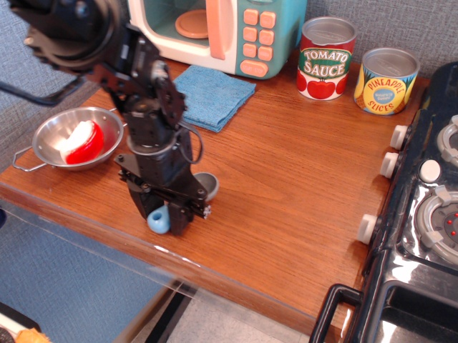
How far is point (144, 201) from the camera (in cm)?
42.2
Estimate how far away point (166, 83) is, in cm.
32.5
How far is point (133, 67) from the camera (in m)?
0.284
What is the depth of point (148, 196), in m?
0.431
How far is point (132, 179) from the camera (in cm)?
41.3
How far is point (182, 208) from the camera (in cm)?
39.0
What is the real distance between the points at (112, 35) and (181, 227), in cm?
21.3
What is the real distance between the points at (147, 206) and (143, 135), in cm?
10.3
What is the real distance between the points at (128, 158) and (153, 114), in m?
0.094
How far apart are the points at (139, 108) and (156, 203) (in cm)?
13.4
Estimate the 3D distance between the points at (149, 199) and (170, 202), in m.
0.042
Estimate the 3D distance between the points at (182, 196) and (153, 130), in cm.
7.4
